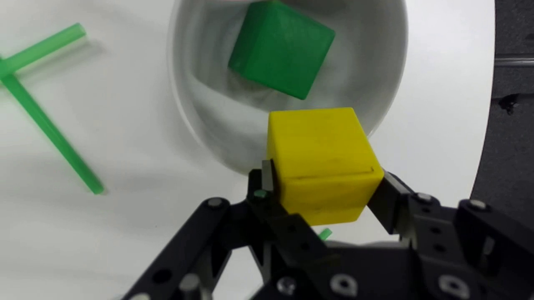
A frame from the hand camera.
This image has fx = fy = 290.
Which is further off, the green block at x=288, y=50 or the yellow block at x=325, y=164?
The green block

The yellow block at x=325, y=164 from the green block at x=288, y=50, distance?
8.4 centimetres

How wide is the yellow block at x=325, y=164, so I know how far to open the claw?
5.2 centimetres

